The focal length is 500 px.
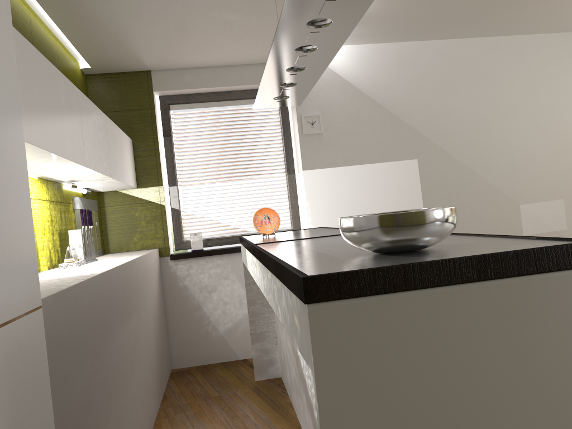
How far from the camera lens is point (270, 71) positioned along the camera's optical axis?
2.49m

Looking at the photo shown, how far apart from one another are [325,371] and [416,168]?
3899 millimetres

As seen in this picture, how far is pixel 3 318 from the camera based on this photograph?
1211mm

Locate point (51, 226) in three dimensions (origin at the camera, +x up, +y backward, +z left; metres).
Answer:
(-0.07, -3.03, 1.44)

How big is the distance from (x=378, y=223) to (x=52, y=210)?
8.29 feet

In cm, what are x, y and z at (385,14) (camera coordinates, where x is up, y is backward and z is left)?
(158, -391, -78)

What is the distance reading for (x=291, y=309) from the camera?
3.95ft

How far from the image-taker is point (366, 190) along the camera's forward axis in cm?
456

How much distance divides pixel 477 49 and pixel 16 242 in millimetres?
4551

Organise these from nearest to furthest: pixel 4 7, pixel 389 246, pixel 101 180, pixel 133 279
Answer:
pixel 389 246 < pixel 4 7 < pixel 133 279 < pixel 101 180

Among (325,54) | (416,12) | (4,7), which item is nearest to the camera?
(4,7)

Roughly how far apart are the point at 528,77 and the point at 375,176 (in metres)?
1.82

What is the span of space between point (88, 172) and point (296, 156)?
86.3 inches

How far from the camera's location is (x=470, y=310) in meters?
1.01

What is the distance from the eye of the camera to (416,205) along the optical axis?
4618 millimetres

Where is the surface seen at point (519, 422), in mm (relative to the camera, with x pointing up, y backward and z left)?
(-429, -1022, -482)

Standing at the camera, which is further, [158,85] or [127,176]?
[158,85]

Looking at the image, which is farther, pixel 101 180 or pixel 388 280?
pixel 101 180

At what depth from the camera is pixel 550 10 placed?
4.21 meters

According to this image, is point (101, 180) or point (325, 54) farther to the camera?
point (101, 180)

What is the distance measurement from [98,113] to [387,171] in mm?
2592

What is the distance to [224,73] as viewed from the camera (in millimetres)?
4510

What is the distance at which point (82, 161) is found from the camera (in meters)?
2.63
